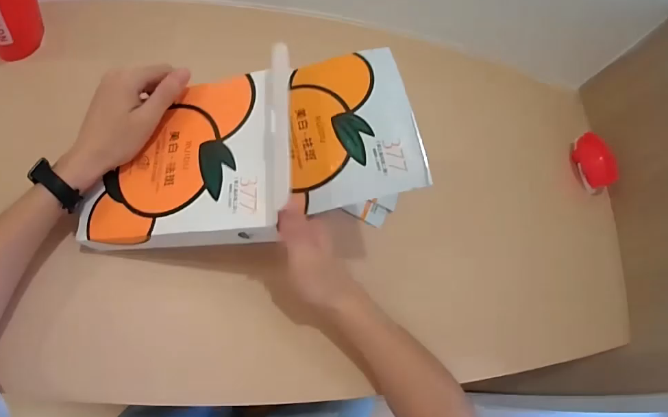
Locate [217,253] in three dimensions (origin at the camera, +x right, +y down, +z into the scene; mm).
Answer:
(-102, 40, 358)

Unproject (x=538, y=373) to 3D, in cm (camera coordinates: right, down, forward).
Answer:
(36.6, 27.9, 63.8)

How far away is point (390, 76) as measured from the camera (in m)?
0.336

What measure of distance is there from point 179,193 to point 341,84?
0.163 m

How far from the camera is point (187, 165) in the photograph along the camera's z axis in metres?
0.343

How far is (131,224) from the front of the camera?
1.093 feet

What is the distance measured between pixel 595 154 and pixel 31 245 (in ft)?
2.707

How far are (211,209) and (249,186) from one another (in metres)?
0.036

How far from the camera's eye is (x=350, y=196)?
325mm

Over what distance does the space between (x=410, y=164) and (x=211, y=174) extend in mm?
159

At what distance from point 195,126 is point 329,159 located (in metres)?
0.125

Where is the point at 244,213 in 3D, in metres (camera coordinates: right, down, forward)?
(-0.069, 0.004, 0.320)

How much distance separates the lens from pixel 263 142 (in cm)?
33.3

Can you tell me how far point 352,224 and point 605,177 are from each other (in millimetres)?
518

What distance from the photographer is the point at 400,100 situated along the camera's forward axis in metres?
0.328

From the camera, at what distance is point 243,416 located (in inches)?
25.88

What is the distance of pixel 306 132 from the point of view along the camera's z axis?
33.7 centimetres

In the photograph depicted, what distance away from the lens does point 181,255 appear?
1.161 feet
